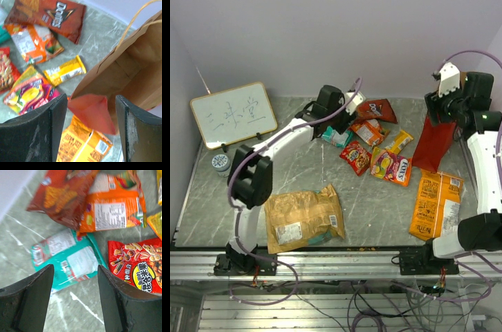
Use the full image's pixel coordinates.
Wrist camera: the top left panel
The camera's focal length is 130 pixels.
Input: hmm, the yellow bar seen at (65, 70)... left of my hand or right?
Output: I'd say left.
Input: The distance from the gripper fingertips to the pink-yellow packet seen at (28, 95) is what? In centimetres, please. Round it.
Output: 32 cm from the fingertips.
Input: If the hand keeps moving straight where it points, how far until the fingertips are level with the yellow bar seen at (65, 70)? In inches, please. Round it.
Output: I'd say 8 in.
